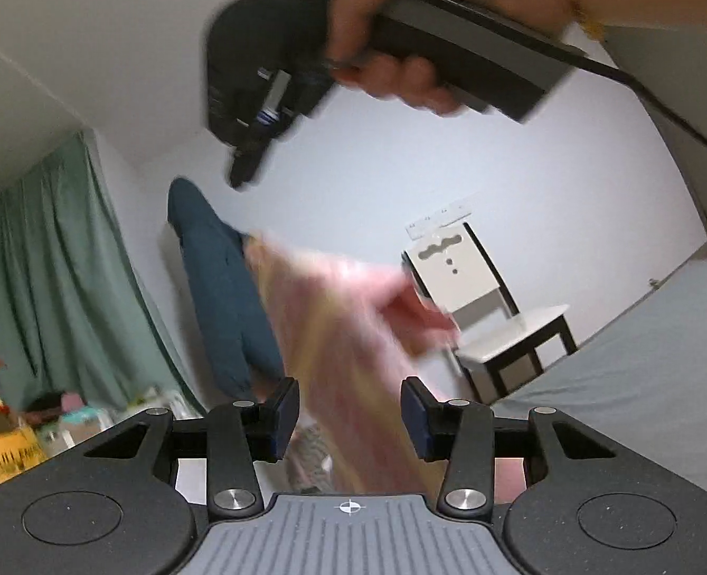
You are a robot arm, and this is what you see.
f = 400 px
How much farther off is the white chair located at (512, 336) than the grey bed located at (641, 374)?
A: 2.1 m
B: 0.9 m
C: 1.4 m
B
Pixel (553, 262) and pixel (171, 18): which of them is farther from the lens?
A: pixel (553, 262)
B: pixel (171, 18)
A
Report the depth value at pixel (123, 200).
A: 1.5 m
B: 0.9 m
A
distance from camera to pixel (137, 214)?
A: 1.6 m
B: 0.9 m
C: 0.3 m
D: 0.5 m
A
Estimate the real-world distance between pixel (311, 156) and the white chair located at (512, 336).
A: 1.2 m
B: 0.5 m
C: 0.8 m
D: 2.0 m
A
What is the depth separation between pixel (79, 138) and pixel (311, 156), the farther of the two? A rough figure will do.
0.5 m
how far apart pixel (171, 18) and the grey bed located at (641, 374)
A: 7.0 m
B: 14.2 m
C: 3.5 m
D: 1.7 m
D
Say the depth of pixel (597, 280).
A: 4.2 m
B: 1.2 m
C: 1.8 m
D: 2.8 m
C
